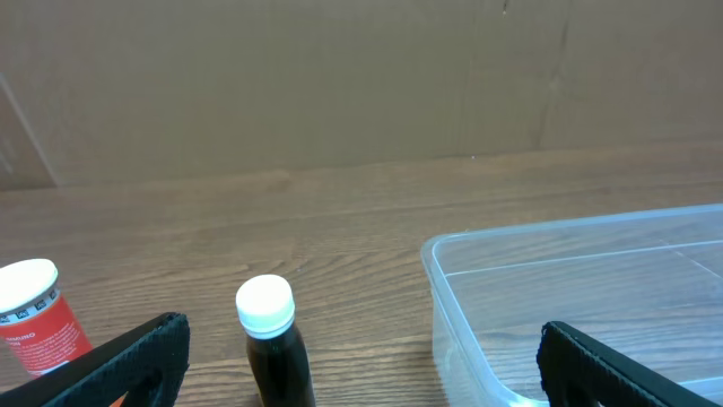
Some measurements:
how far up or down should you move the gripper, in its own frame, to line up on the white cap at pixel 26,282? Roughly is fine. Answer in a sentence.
The up/down offset of the white cap at pixel 26,282 from the tool axis, in gripper coordinates, is 4 cm down.
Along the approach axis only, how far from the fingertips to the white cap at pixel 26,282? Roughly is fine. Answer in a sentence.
Depth-wise, along the approach, the white cap at pixel 26,282 lies in front of the fingers by 7 cm.
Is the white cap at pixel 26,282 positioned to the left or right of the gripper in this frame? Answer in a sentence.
In the photo, the white cap at pixel 26,282 is found to the left of the gripper.
